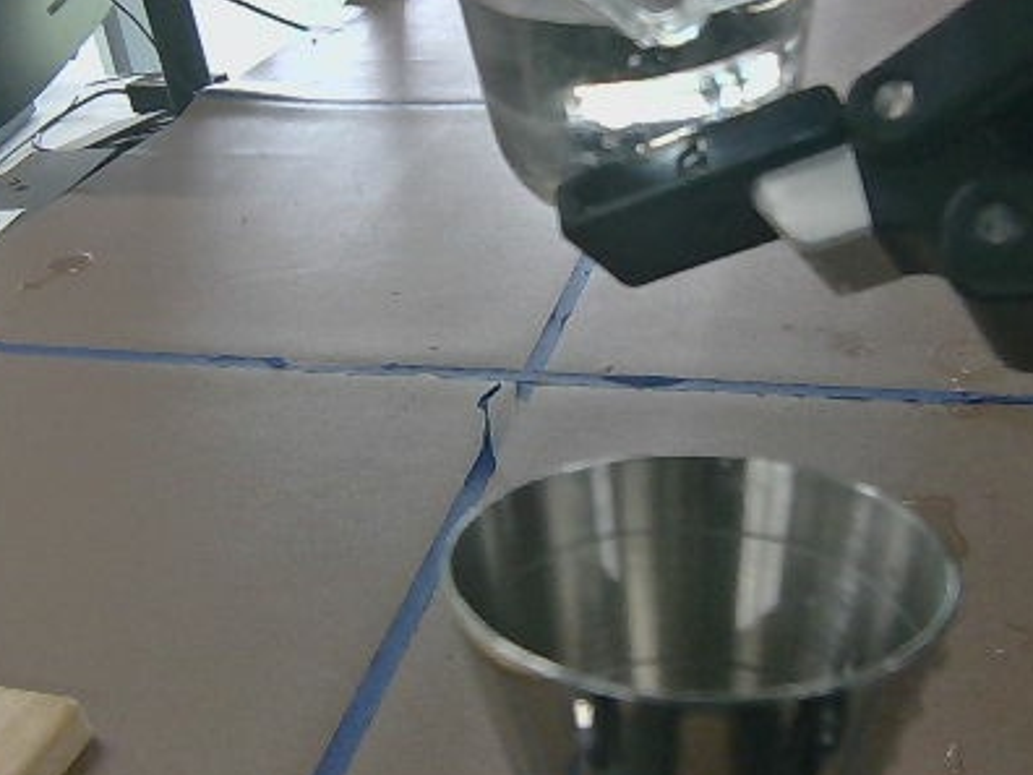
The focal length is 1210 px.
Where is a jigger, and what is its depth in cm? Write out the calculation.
Pixel: (703, 703)
Edges: (486, 696), (909, 696)
Size in pixels = 909 - 486 = 423 px
Real size ≈ 5.4 cm
Depth = focal length * real size / size in pixels = 1210 * 5.4 / 423 = 15.4 cm
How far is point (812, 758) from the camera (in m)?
0.15
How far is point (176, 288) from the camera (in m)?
0.71
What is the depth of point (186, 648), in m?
0.44
